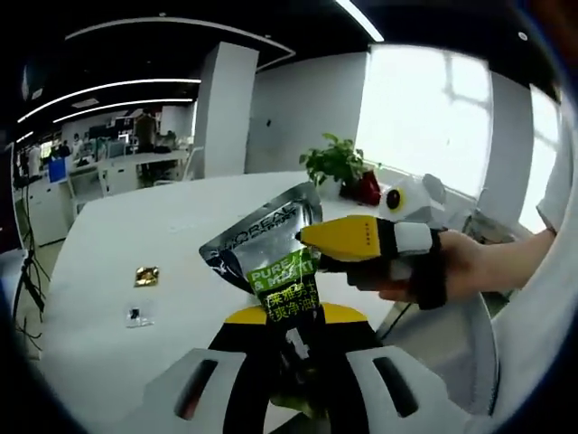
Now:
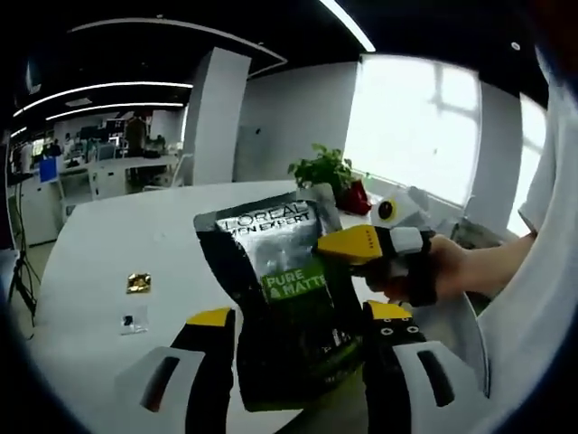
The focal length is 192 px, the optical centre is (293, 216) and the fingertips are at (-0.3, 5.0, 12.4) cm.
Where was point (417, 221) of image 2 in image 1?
[427, 216]
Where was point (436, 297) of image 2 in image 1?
[446, 297]
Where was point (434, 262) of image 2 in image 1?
[445, 260]
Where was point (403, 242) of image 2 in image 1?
[408, 242]
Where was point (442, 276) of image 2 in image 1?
[453, 275]
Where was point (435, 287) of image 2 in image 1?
[445, 287]
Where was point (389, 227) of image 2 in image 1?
[395, 220]
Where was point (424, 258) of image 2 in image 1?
[434, 257]
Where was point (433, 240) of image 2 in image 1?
[445, 237]
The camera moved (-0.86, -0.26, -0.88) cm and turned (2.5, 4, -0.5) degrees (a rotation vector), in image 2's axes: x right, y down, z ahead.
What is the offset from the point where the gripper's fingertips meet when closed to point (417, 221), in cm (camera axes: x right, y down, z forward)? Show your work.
Match in image 1: (427, 216)
Lens distortion: too large to triangulate
Depth by eye ≈ 18.7 cm
Right of the camera ≈ 14.4 cm
Down from the camera ≈ 0.5 cm
From the fingertips = (right, down, depth) - fingertips = (14.4, 0.5, 18.7) - (-0.3, 5.0, 12.4) = (14.7, -4.5, 6.3) cm
Between the fingers? no
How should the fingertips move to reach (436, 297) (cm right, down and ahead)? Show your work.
Match in image 1: (446, 297)
Lens distortion: too large to triangulate
Depth by eye ≈ 15.8 cm
Right of the camera ≈ 16.4 cm
Down from the camera ≈ 9.1 cm
From the fingertips = (right, down, depth) - fingertips = (16.4, 9.1, 15.8) - (-0.3, 5.0, 12.4) = (16.7, 4.1, 3.4) cm
Between the fingers? no
